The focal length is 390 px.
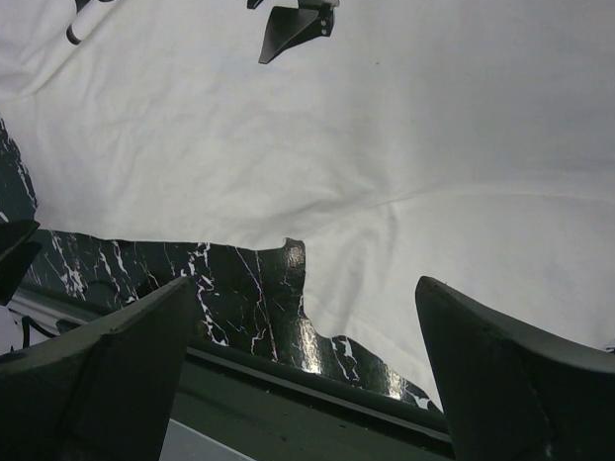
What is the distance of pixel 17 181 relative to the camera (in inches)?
19.79

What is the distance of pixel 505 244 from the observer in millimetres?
215

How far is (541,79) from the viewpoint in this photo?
179 mm

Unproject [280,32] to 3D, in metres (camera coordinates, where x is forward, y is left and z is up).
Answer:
(0.236, 0.017, 0.121)

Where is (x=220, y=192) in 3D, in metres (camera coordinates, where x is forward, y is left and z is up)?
(0.314, 0.070, 0.031)

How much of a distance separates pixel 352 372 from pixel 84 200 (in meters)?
0.344

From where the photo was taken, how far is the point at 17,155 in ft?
1.554

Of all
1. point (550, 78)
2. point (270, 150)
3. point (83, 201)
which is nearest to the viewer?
point (550, 78)

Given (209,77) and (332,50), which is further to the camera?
(209,77)

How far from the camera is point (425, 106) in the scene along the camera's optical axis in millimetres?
210

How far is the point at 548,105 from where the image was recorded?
181 millimetres

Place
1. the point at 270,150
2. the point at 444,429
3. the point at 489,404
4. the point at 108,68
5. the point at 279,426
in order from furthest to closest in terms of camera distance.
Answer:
the point at 279,426
the point at 108,68
the point at 444,429
the point at 270,150
the point at 489,404

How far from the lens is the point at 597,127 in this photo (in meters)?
0.174

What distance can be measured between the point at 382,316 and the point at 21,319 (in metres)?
0.737

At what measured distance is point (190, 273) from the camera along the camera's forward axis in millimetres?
382

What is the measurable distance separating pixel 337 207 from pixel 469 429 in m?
0.177

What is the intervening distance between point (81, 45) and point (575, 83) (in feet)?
1.210

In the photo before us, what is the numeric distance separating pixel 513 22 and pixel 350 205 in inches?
5.16

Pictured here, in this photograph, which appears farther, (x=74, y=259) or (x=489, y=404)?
(x=74, y=259)

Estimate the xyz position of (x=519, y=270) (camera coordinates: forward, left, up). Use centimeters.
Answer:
(21.7, -12.0, -2.3)

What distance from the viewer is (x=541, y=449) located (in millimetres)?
71

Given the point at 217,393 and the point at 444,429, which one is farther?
the point at 217,393

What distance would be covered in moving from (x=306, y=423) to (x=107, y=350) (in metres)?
0.337
